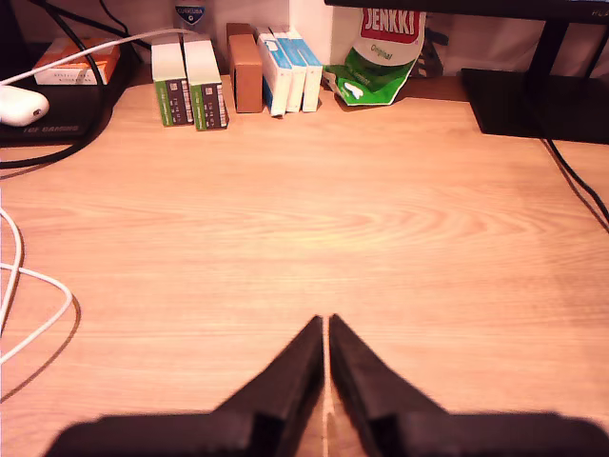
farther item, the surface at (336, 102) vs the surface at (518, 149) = The surface at (336, 102)
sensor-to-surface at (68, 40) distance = 518mm
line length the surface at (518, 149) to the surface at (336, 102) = 213mm
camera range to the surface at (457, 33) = 577mm
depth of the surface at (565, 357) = 257mm
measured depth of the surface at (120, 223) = 336mm
